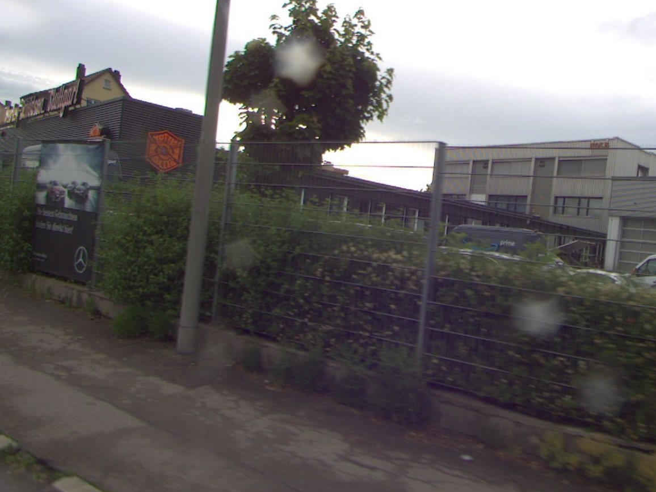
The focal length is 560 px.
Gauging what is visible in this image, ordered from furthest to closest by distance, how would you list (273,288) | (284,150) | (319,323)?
(284,150) > (273,288) > (319,323)

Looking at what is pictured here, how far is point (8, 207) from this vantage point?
8831 millimetres

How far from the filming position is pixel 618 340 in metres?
3.53

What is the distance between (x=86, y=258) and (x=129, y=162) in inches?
55.8

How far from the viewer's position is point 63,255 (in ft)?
26.9

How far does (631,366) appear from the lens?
11.3 feet

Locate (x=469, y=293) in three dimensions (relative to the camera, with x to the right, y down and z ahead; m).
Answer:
(1.09, 0.35, 4.18)

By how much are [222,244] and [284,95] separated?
12.2ft

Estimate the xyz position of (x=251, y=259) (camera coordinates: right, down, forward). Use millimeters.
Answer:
(-727, 127, 5613)

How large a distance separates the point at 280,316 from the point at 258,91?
15.0 ft

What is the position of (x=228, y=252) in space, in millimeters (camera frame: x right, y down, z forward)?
(-1001, 70, 6000)

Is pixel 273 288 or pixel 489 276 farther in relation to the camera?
pixel 273 288

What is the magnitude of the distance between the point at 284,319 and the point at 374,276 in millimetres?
1132

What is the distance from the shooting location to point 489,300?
416cm

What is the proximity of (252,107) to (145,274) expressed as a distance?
342cm

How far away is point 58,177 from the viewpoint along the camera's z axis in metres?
8.48

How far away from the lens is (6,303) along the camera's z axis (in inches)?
300

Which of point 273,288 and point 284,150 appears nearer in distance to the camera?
point 273,288

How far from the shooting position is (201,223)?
19.0 feet

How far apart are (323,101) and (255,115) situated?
41.2 inches

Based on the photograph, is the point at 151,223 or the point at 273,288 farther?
the point at 151,223

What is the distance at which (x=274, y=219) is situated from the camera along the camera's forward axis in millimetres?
5718

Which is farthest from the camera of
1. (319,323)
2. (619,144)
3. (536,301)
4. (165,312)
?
(165,312)
